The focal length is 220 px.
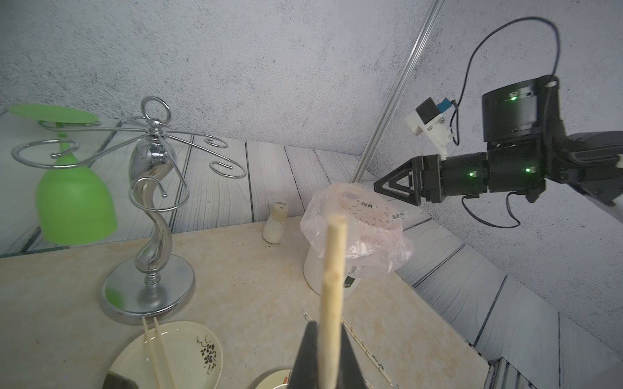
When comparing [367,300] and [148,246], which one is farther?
[367,300]

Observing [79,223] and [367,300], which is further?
[367,300]

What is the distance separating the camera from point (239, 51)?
44.8 cm

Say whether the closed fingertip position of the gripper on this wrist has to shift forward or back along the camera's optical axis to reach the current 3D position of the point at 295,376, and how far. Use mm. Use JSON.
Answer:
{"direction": "back", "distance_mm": 31}

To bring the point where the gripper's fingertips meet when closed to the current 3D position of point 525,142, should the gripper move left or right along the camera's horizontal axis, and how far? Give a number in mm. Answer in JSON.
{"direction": "right", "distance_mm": 244}

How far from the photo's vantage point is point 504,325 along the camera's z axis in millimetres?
630

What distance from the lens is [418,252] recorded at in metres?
0.79

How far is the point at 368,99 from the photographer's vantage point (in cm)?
75.5

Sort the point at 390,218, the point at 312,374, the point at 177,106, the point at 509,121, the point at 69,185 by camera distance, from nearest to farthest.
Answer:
the point at 312,374, the point at 509,121, the point at 69,185, the point at 177,106, the point at 390,218

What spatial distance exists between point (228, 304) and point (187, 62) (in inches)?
17.99

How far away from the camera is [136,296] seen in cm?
39.1

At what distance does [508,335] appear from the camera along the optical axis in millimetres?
624

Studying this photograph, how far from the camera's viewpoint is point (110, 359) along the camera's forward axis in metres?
0.33

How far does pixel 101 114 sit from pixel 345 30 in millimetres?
556

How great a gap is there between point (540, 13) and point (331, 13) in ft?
1.69

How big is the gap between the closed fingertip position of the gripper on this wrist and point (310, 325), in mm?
6

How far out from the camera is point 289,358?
1.397ft

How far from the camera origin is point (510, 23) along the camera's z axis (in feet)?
1.89

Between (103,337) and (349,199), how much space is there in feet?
1.75

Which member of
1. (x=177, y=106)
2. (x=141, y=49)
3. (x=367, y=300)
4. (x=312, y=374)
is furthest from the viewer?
(x=367, y=300)

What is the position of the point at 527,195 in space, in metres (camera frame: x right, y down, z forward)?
(0.267, -0.014, 0.278)

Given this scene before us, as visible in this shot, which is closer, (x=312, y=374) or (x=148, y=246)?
(x=312, y=374)

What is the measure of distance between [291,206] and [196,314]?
0.44 m

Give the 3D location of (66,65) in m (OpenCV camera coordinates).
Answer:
(-0.379, -0.198, 0.326)

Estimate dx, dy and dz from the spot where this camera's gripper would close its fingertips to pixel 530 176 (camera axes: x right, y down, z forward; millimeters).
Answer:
(255, -85, 166)

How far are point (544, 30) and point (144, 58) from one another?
88.3 cm

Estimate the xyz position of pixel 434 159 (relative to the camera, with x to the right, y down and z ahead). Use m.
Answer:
(0.161, -0.061, 0.303)
